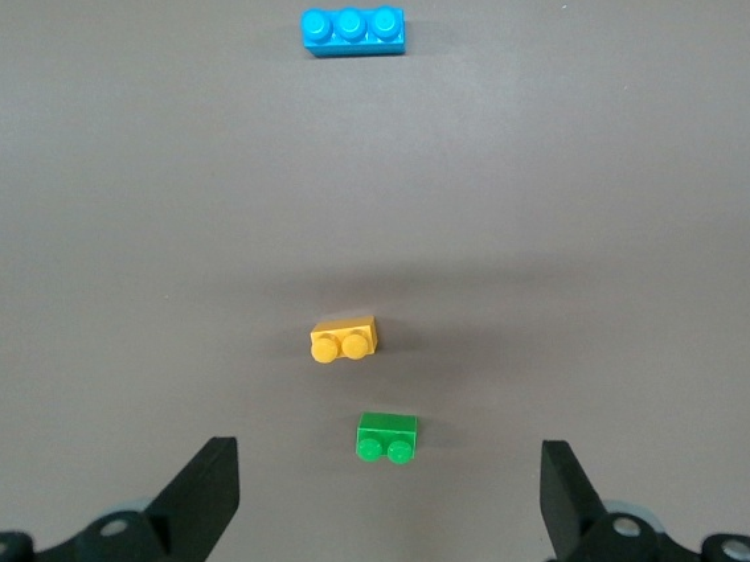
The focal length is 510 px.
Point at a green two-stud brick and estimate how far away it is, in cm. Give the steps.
Pixel: (388, 438)
Endpoints: (356, 435), (415, 440)
Size in pixels = √((415 − 356)² + (440 − 435)²) = 59 px
True size ≈ 6.3 cm
Distance from the camera = focal length × true size / size in pixels = 510 × 6.3 / 59 = 54.5 cm
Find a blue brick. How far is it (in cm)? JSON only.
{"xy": [352, 29], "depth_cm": 45.5}
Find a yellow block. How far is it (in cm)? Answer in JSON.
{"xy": [343, 339], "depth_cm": 52.6}
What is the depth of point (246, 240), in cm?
54.3
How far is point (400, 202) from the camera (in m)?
0.536
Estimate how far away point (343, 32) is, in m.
0.458
